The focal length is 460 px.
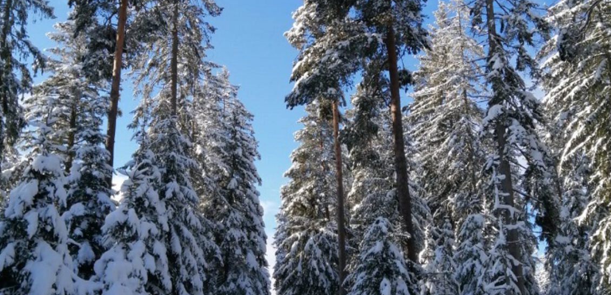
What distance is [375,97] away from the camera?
1437 cm

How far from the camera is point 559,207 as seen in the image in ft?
65.3

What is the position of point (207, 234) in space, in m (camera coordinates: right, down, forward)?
(-4.06, 3.60, 18.92)

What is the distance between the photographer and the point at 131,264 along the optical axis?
954 cm

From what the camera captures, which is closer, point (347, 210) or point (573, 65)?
point (573, 65)

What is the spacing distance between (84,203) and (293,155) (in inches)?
654

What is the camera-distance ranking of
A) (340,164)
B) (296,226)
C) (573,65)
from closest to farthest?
(573,65)
(340,164)
(296,226)

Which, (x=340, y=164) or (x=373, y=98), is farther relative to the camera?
(x=340, y=164)

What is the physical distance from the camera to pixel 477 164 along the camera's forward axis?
18958mm

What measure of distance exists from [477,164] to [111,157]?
14.0m

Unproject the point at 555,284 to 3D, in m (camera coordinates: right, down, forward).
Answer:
(11.94, 6.54, 21.84)

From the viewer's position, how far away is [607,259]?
14.8 meters

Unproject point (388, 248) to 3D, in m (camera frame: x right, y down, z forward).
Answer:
(1.96, 2.36, 10.71)

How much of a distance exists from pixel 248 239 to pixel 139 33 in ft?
34.4

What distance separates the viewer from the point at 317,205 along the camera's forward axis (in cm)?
2560

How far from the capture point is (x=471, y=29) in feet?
47.4

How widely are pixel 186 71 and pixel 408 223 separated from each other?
508 inches

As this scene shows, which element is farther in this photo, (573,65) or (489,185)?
(573,65)

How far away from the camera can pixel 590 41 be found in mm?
15376

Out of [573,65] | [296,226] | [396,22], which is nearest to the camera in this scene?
[396,22]

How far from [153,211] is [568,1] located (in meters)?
17.2

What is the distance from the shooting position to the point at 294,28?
20.6 m

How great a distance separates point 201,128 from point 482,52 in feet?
47.7
